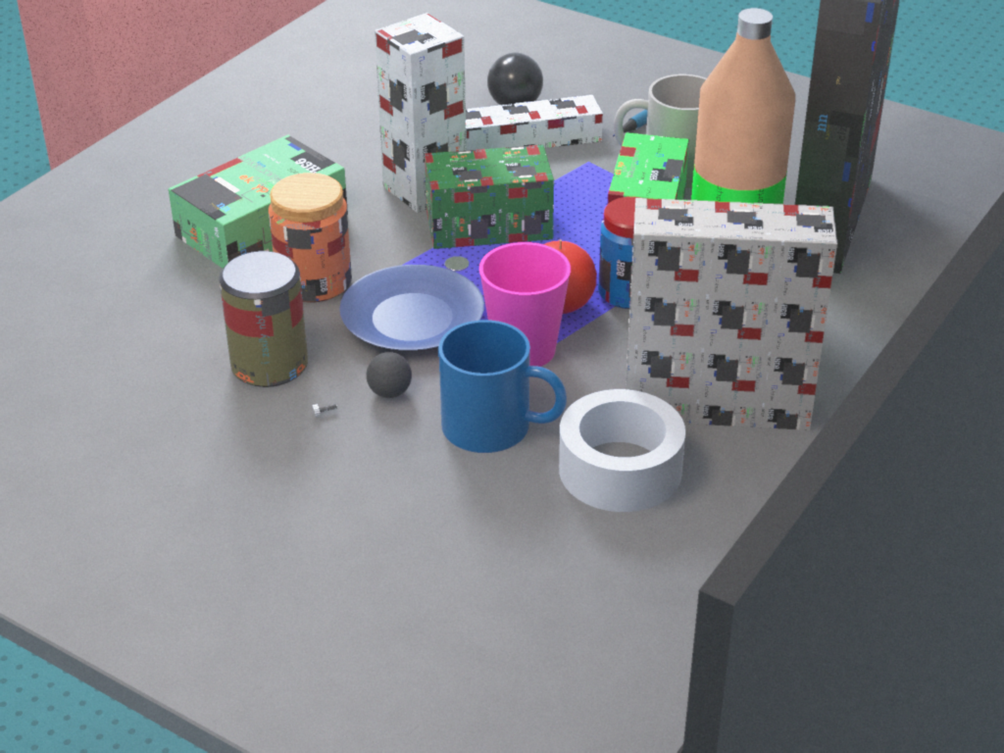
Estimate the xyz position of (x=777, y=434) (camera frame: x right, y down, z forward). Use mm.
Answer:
(251, 53, 1523)

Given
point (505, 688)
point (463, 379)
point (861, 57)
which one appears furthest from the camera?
point (861, 57)

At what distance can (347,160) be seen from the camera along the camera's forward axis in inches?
74.80

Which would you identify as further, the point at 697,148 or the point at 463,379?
the point at 697,148

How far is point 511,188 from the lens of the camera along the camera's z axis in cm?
172.4

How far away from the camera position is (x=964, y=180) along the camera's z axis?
73.28 inches

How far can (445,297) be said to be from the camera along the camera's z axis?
168.0cm

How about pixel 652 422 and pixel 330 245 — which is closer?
pixel 652 422

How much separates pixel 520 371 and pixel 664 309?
0.449 ft

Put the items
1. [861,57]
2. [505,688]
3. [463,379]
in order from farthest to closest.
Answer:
[861,57]
[463,379]
[505,688]

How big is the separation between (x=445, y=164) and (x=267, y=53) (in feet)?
1.52

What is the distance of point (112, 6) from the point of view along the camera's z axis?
10.069 ft

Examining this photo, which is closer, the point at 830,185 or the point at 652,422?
the point at 652,422

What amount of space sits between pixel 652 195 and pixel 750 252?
0.30m

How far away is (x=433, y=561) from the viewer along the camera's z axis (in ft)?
4.58

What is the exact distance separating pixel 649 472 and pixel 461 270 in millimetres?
398

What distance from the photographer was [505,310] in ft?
5.08

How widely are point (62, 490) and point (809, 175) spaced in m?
0.78

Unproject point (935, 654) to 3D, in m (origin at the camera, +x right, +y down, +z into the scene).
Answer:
(0.379, 0.243, 1.456)

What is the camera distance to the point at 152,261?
5.720 feet

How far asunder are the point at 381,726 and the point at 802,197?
0.73m

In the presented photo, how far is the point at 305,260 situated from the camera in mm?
1646

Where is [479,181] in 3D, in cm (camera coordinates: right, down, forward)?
(-2.3, -20.1, 172.2)
